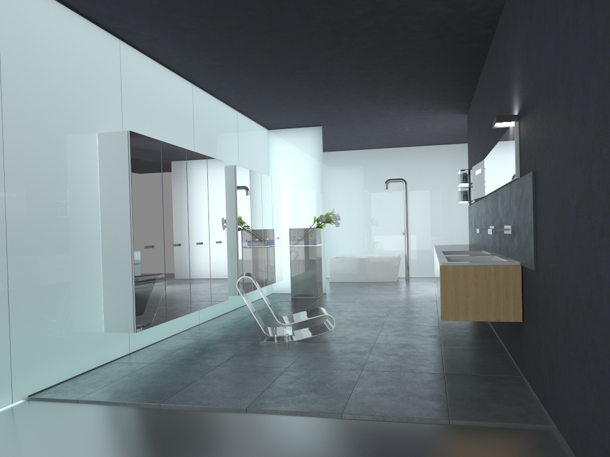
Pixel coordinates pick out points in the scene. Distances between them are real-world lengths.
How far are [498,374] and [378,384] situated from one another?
1.20 m

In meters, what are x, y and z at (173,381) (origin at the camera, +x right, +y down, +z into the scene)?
(-1.28, 1.37, 5.13)

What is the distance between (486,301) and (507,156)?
1555 mm

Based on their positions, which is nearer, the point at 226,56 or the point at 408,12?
the point at 408,12

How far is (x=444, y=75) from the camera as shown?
8.19 m

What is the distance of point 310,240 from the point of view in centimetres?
1114

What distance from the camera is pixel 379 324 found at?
310 inches

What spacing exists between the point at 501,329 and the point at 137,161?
15.5 ft

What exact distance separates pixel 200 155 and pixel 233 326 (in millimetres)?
2610

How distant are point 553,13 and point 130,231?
4.45 meters

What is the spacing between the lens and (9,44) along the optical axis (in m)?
4.63

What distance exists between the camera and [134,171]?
19.1ft

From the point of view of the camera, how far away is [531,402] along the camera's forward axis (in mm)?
4249

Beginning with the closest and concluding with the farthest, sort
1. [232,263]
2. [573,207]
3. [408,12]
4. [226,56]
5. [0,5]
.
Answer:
[573,207], [0,5], [408,12], [226,56], [232,263]

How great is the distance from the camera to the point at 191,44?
656cm

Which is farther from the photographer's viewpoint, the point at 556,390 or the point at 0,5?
the point at 0,5

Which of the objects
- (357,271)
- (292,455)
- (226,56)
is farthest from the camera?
(357,271)

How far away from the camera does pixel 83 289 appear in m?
5.55

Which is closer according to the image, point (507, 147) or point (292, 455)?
point (292, 455)

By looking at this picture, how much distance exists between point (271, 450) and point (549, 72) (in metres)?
3.20

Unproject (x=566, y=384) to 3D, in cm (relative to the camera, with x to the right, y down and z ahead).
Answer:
(168, 92, 339)

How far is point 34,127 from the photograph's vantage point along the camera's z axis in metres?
4.90

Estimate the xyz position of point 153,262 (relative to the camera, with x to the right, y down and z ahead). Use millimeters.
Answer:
(-1773, 259, 6175)
